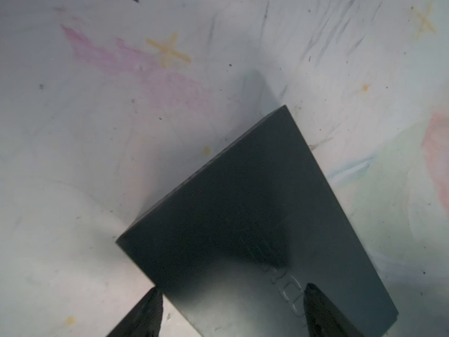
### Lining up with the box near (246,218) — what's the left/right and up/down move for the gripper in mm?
Right by 9 millimeters, up by 28 millimeters.

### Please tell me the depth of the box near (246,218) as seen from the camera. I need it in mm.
99 millimeters.

